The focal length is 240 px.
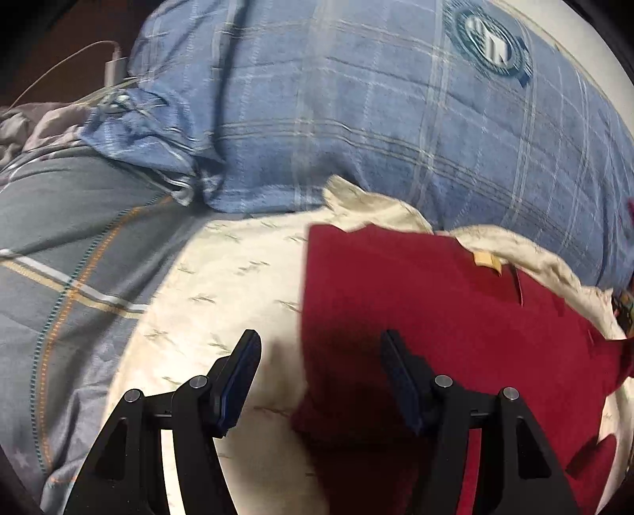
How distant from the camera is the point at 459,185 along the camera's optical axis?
247mm

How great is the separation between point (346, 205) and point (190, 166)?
0.188 metres

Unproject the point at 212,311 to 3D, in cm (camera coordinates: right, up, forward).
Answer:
(-7.9, -3.0, 16.4)

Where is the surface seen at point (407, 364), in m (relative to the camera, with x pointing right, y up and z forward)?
(0.033, -0.036, 0.085)

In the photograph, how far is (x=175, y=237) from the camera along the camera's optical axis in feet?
0.769

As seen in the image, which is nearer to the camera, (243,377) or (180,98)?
(243,377)

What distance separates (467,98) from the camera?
20.0 cm

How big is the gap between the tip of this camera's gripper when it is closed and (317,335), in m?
0.011

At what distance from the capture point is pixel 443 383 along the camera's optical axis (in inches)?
2.76

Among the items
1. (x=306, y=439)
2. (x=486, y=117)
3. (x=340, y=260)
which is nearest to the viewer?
(x=306, y=439)

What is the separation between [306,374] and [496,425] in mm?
105

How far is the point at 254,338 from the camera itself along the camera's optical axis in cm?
10.8

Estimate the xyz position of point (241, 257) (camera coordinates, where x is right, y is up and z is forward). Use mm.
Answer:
(-69, 11, 204)

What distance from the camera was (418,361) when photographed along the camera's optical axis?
8.7 cm

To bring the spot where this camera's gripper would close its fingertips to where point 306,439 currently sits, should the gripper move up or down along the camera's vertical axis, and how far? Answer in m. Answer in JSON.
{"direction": "down", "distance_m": 0.059}

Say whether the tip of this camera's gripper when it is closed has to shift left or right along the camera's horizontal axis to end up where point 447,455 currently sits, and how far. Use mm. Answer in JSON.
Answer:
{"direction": "right", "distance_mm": 32}

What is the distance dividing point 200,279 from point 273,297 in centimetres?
7.0

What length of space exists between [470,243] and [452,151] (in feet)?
0.381

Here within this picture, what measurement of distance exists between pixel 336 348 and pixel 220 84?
0.306 metres

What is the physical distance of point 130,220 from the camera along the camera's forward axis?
18.3 centimetres

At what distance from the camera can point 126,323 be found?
15.8 cm

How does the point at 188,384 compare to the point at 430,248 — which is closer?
the point at 188,384

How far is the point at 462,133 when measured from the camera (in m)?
0.220

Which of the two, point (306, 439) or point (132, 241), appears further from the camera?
point (132, 241)

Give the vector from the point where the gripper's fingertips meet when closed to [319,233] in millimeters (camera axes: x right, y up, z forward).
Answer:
(-1, 63, 58)

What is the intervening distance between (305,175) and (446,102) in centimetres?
19.7

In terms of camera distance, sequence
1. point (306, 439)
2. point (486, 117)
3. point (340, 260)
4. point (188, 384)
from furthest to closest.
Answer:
1. point (486, 117)
2. point (340, 260)
3. point (306, 439)
4. point (188, 384)
